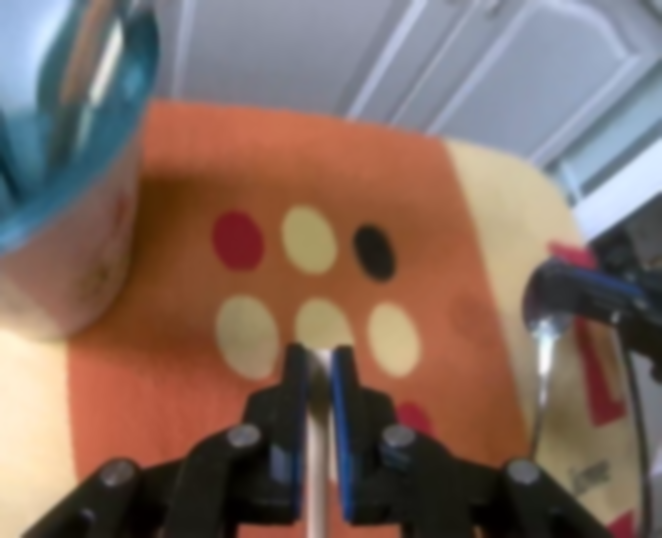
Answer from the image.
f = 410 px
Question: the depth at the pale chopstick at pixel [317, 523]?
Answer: That's 10.5 cm.

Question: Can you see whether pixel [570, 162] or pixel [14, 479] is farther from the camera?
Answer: Pixel [570, 162] sits farther back.

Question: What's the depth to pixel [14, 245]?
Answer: The camera is 7.0 cm from pixel [14, 245].

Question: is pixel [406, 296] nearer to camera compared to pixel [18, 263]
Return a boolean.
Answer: False

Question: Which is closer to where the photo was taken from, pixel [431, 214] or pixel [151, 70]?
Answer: It's pixel [151, 70].

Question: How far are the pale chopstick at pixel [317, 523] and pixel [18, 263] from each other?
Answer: Around 11.0 cm.

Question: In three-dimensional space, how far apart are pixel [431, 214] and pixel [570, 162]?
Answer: Approximately 79.6 cm.

